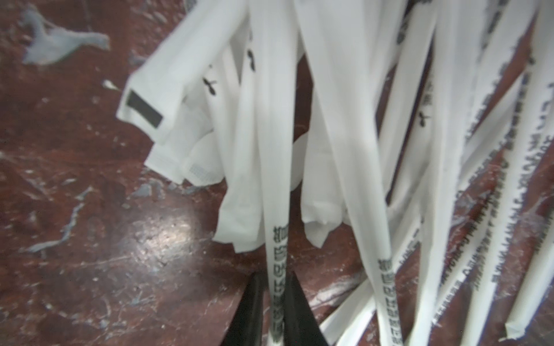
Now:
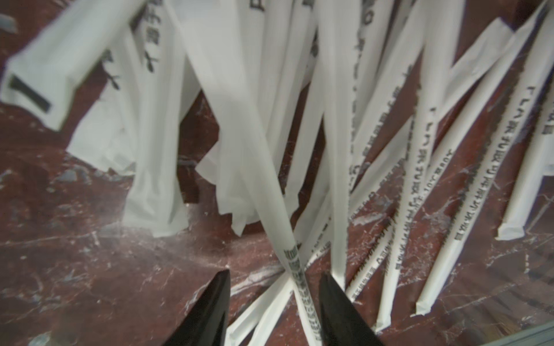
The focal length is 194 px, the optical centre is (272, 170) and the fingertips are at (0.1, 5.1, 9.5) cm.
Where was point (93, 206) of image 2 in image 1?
[165, 221]
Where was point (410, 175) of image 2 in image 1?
[516, 166]
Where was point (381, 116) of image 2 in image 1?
[485, 98]
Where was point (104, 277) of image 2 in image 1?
[169, 299]
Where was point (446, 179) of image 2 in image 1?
[538, 172]
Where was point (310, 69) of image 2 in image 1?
[396, 54]
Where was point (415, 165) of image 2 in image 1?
[525, 154]
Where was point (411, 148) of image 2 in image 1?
[517, 135]
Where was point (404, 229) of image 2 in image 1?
[506, 232]
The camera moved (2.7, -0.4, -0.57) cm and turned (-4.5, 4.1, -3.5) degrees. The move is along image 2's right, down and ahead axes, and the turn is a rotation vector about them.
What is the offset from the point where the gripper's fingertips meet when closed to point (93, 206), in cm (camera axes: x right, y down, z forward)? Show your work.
In image 1: (165, 221)
Lens distortion: small
Corrected for the turn = (165, 221) rotated by (4.5, -4.1, 3.5) degrees = (146, 200)
Disparity in x = 146 - 93 = 53 px
Pixels from centre = 146 - 272 = -126 px
Depth = (focal length * move right - pixels from centre * move ahead) / disparity = (194 * 2.7 - (-126) * (-0.57)) / 53 = (523.8 - 71.82) / 53 = 451.98 / 53 = 8.5 cm
Right of the camera = (x - centre x) * depth / focal length = (93 - 272) * 8.5 / 194 = -7.8 cm
Down from the camera = (y - centre y) * depth / focal length = (206 - 170) * 8.5 / 194 = 1.6 cm
From the fingertips = (right, down, depth) - fingertips = (-7.8, 1.6, 8.5) - (0.1, 5.1, 9.5) = (-7.9, -3.5, -1.0) cm
Between the fingers? no
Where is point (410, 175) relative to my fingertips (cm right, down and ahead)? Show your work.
In image 1: (516, 166)
Lens distortion: small
Corrected for the turn = (516, 166) rotated by (4.5, -4.1, 3.5) degrees = (484, 165)
Disparity in x = 484 - 410 = 74 px
Pixels from centre = 484 - 272 = 212 px
Depth = (focal length * move right - pixels from centre * move ahead) / disparity = (194 * 2.7 - 212 * (-0.57)) / 74 = (523.8 - (-120.84)) / 74 = 644.64 / 74 = 8.7 cm
Right of the camera = (x - centre x) * depth / focal length = (410 - 272) * 8.7 / 194 = 6.2 cm
Down from the camera = (y - centre y) * depth / focal length = (175 - 170) * 8.7 / 194 = 0.2 cm
From the fingertips = (right, down, depth) - fingertips = (6.2, 0.2, 8.7) - (0.1, 5.1, 9.5) = (6.1, -4.9, -0.8) cm
Between the fingers? no
